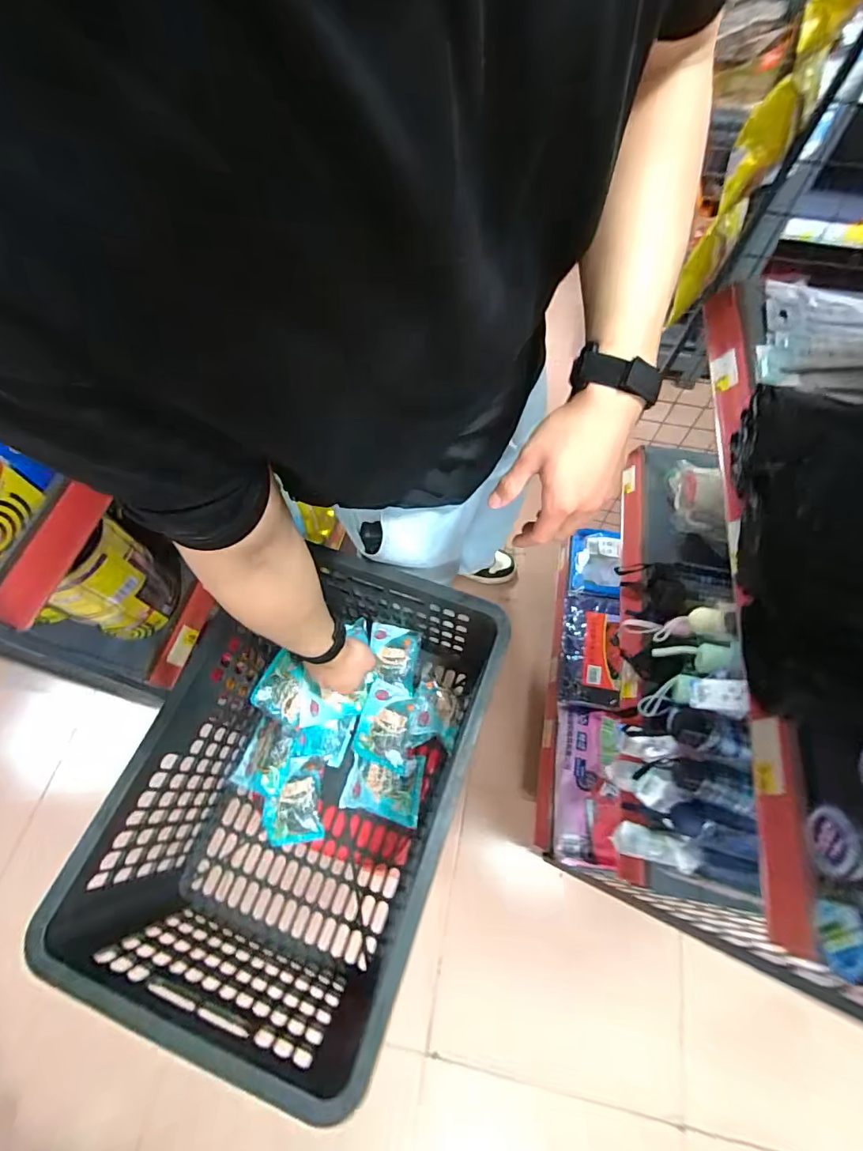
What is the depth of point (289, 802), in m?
0.670
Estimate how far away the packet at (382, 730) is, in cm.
70.3
